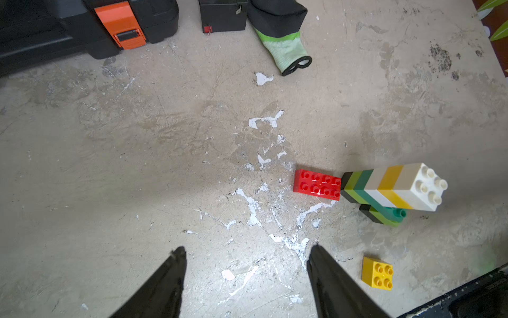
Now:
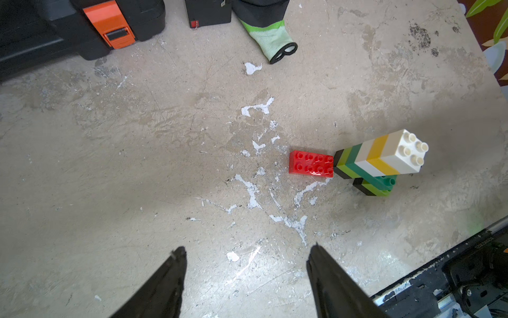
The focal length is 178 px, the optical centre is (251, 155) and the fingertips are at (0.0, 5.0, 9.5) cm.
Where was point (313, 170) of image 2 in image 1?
[319, 192]
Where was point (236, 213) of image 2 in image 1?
[235, 229]
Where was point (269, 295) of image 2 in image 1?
out of view
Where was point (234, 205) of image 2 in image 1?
[233, 220]
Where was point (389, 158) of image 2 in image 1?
[403, 192]
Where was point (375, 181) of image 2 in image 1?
[384, 210]
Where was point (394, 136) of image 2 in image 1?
[410, 168]
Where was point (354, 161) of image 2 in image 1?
[364, 188]
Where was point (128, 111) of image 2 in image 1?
[133, 114]
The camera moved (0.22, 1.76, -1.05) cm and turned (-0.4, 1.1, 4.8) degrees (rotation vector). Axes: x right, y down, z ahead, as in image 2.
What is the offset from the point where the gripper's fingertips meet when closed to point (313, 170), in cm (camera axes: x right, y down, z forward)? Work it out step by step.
Match in image 1: (319, 192)
Lens distortion: small, but non-square pixels can throw off triangulation
Depth ≈ 26.6 cm
Right of the camera ≈ 9.2 cm
Down from the camera ≈ 2.1 cm
Offset = (right, down, depth) - fingertips = (9.2, 2.1, 26.6) - (0.0, 5.0, 9.5) = (9.2, -2.9, 17.1) cm
Between the fingers? no
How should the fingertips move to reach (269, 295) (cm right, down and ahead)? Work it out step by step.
Match in image 1: out of view, so can't triangulate
Depth ≈ 24.6 cm
Right of the camera ≈ 2.5 cm
Down from the camera ≈ 18.0 cm
Offset = (right, down, depth) - fingertips = (2.5, 18.0, 24.6) - (0.0, 5.0, 9.5) = (2.5, 13.0, 15.1) cm
Between the fingers? no
